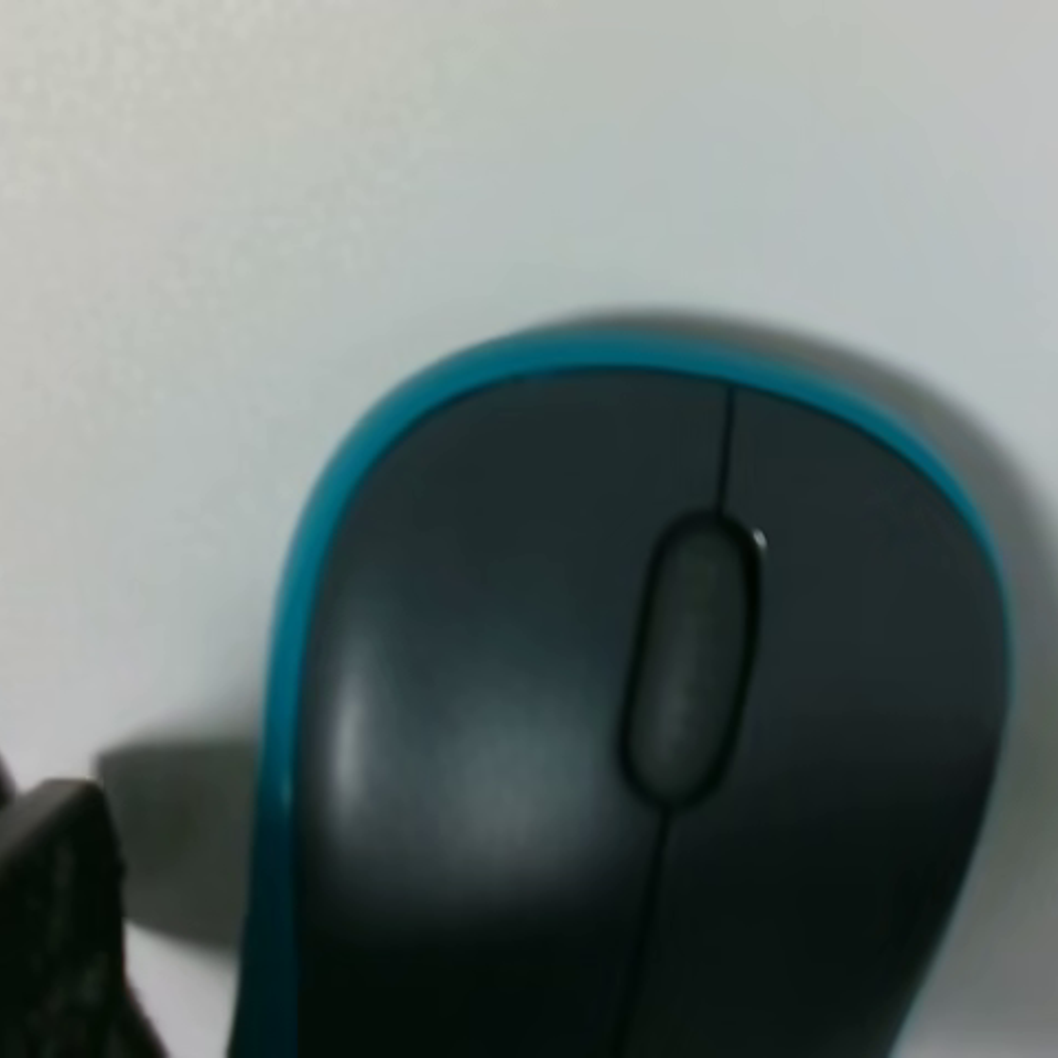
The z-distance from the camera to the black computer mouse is 9.4 cm.
